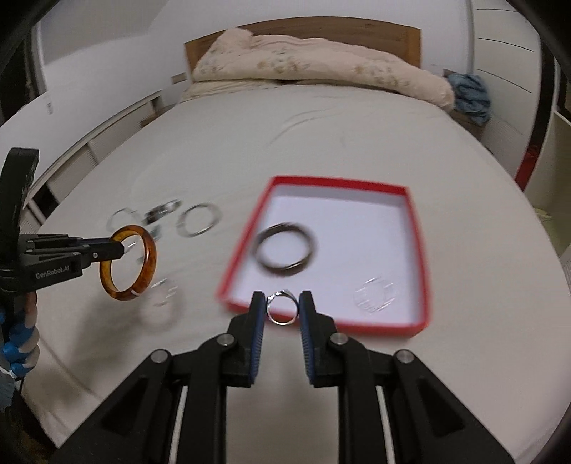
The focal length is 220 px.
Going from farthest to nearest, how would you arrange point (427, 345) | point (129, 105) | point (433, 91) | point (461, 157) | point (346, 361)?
point (129, 105), point (433, 91), point (461, 157), point (427, 345), point (346, 361)

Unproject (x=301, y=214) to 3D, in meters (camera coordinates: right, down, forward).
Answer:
(0.028, -0.037, 0.310)

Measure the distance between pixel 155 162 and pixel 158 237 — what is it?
1.181 ft

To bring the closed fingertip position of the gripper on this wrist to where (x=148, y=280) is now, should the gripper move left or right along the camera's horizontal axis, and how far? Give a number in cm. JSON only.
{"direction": "left", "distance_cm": 11.4}

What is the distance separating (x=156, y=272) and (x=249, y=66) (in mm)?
1306

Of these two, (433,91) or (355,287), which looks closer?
(355,287)

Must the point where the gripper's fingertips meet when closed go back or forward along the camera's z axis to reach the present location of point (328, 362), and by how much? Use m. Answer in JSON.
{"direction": "back", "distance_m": 0.061}

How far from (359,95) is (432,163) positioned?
669 mm

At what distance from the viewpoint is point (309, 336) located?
0.084 metres

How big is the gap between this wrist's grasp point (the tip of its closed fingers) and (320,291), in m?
0.110

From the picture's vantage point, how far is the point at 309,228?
29.1cm

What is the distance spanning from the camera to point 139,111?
4.636 ft

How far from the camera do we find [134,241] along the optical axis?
0.321m

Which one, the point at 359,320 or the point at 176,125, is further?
the point at 176,125

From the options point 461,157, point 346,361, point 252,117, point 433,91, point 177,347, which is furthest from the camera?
point 433,91

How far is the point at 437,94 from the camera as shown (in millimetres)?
760

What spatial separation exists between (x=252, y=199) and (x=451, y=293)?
32.3 centimetres

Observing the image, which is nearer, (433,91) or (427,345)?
(427,345)

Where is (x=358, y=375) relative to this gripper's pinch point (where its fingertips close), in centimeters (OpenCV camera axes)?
(2.3, 0.5, -7.4)

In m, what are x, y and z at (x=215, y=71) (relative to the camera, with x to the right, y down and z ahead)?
(-0.428, -1.086, 1.060)

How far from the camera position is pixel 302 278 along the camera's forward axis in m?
0.243

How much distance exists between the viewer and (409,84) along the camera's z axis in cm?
79.7

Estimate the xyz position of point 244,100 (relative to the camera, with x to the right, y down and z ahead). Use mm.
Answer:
(-179, -676, 894)

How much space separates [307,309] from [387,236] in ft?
0.694

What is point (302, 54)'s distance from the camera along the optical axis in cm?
92.0

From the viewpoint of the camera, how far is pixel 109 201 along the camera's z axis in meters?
0.438

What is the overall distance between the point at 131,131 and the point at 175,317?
1962 millimetres
